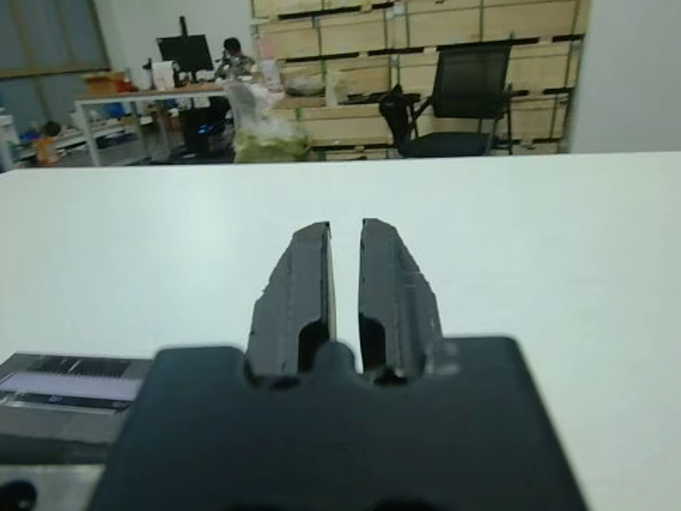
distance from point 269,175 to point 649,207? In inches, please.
19.8 in

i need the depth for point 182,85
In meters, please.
3.290 m

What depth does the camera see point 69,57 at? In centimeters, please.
436.4 cm

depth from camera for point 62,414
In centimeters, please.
19.6 cm

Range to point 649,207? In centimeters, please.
41.0 cm

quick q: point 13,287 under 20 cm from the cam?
no

